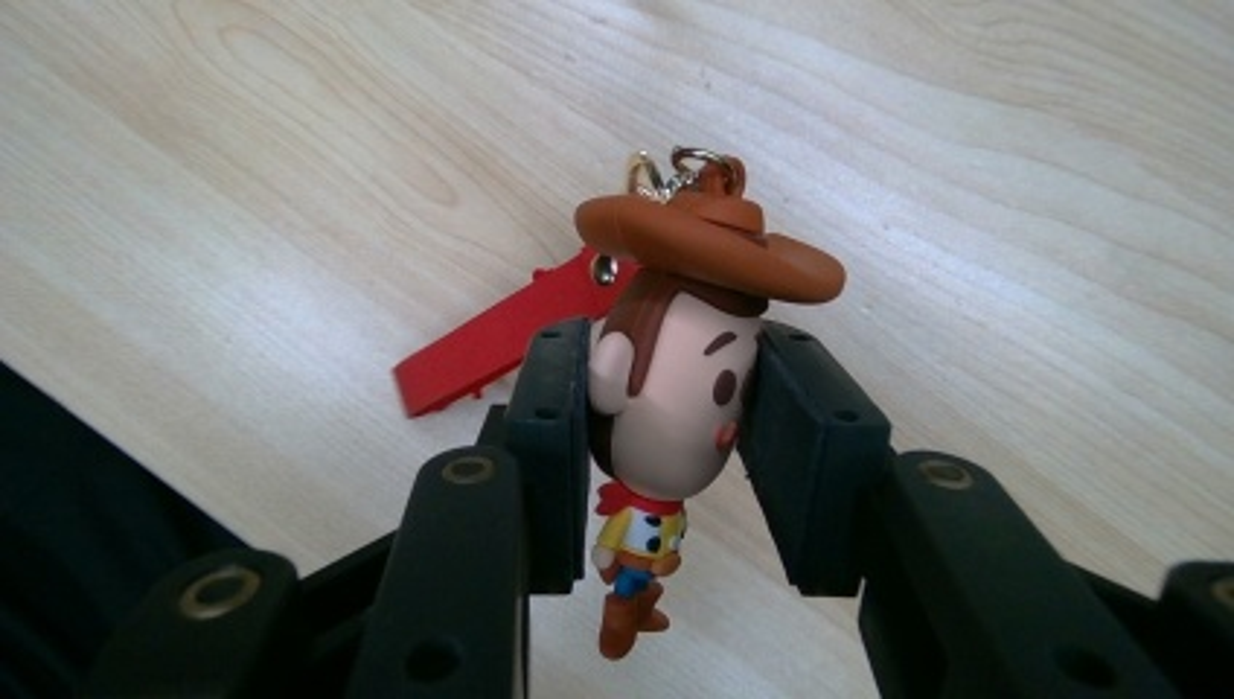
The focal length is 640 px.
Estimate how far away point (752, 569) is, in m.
0.201
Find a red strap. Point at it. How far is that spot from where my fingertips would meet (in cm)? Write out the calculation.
Where the fingertips would meet: at (666, 386), depth ≈ 11.2 cm
Red strap: at (478, 353), depth ≈ 19.6 cm
Ahead = object depth - fingertip depth = 19.6 - 11.2 = 8.4 cm
Right of the fingertips ≈ -5.1 cm
Down from the fingertips ≈ -0.5 cm
Distance = √(ahead² + right² + down²) = √(8.4² + (-5.1)² + (-0.5)²) = 9.8 cm
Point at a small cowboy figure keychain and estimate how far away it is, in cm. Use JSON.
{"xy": [673, 350], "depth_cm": 9.0}
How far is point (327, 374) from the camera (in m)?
0.211
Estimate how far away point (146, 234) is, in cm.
21.6
